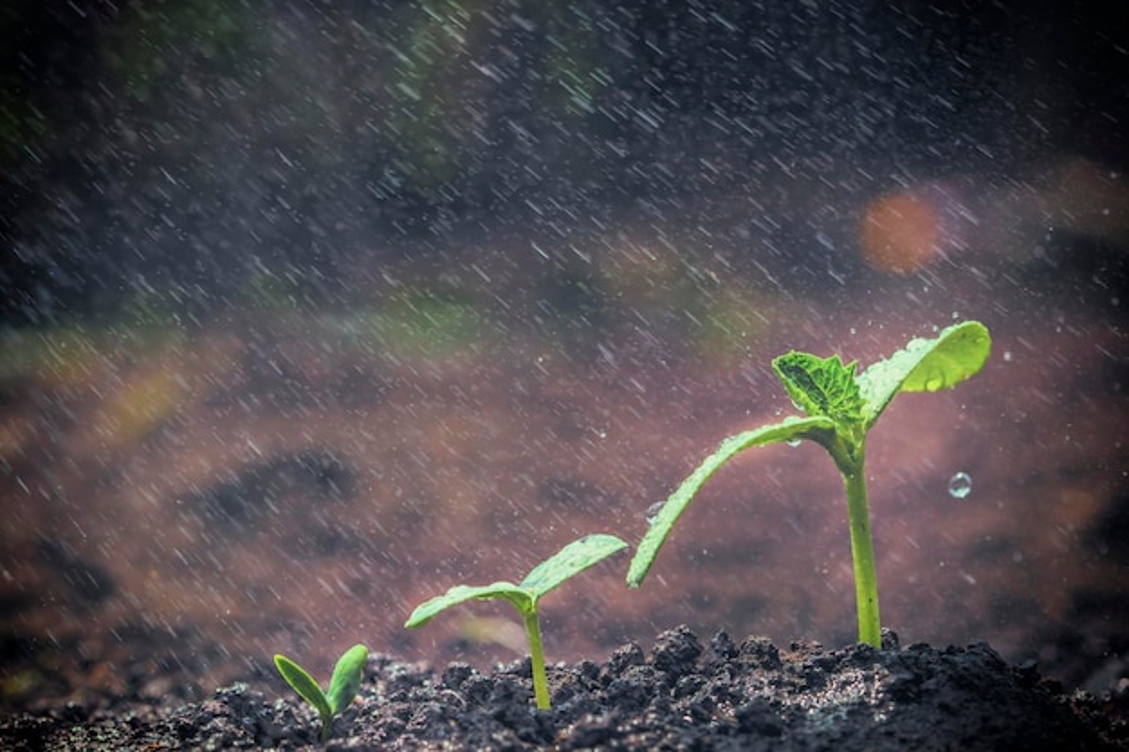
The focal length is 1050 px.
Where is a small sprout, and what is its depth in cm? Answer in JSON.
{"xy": [841, 437], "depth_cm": 22.2}
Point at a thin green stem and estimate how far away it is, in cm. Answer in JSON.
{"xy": [862, 554], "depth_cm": 22.6}
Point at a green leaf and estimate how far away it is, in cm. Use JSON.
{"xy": [707, 469], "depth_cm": 20.2}
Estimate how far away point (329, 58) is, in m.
0.33
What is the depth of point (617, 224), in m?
0.33
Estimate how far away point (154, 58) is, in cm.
33.0
